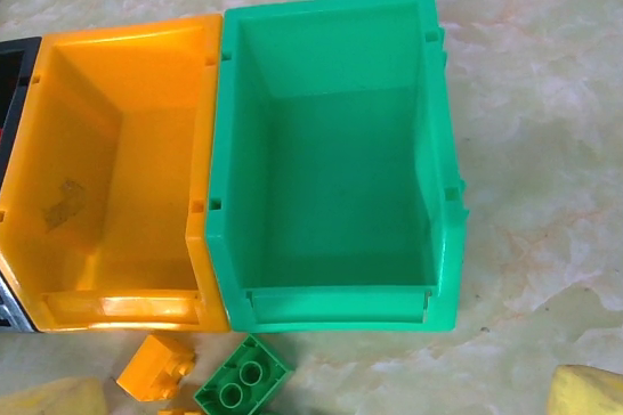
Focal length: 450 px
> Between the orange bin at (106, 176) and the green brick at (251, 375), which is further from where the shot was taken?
The orange bin.
